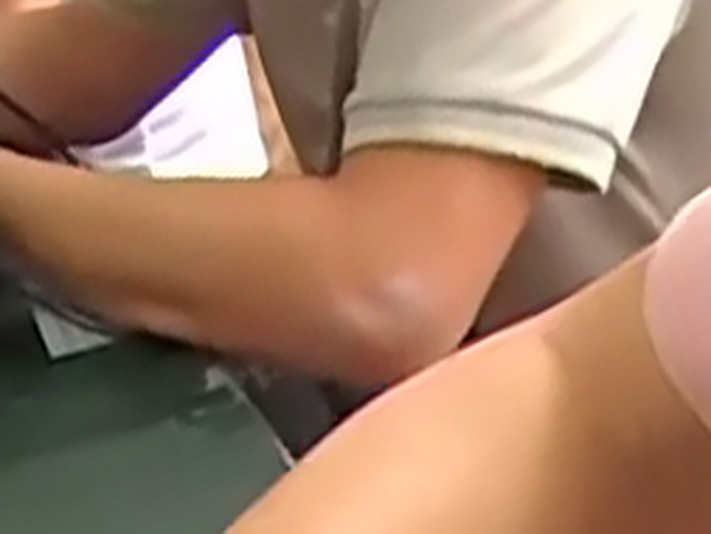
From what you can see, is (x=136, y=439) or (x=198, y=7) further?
(x=198, y=7)

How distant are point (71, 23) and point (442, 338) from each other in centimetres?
41.4

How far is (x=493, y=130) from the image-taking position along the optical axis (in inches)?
26.97

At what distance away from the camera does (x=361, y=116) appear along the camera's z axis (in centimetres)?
69.7

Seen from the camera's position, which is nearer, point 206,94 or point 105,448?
point 105,448

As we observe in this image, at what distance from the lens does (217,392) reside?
26.04 inches

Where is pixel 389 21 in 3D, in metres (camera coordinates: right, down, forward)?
(0.013, -0.098, 0.694)

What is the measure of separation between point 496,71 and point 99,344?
0.656 feet

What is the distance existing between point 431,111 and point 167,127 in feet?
2.694

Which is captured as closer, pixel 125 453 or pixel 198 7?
pixel 125 453

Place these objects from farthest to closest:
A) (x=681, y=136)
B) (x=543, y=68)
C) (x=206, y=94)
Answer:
(x=206, y=94), (x=681, y=136), (x=543, y=68)

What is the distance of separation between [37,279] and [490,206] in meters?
0.200

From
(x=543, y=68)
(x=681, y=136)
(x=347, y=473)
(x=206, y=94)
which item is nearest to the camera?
(x=347, y=473)

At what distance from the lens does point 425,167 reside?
0.682 metres

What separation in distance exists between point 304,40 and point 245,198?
272mm

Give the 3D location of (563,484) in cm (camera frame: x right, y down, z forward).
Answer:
(4.0, 4.3, 34.1)

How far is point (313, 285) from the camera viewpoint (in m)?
0.684

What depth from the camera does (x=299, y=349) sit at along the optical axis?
691mm

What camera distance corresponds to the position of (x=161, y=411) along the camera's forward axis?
2.170 feet

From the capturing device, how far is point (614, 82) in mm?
716

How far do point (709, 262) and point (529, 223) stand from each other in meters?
0.394

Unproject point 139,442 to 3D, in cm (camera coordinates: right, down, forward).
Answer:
(-8.3, 6.8, 65.3)

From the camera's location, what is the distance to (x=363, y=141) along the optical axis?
0.700 metres
